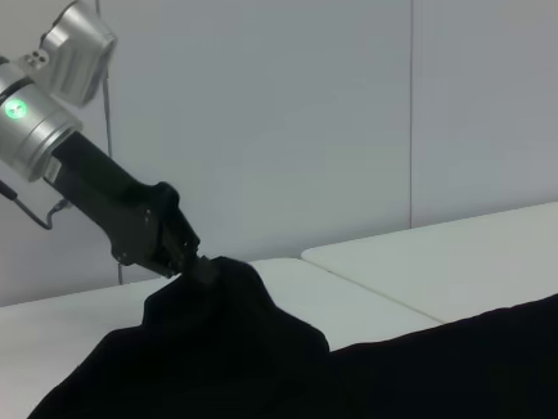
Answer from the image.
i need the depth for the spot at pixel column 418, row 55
95.1 cm
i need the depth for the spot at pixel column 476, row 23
98.0 cm
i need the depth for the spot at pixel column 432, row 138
99.2 cm
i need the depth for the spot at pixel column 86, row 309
74.7 cm
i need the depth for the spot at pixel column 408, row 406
53.1 cm
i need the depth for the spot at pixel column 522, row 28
101.8 cm
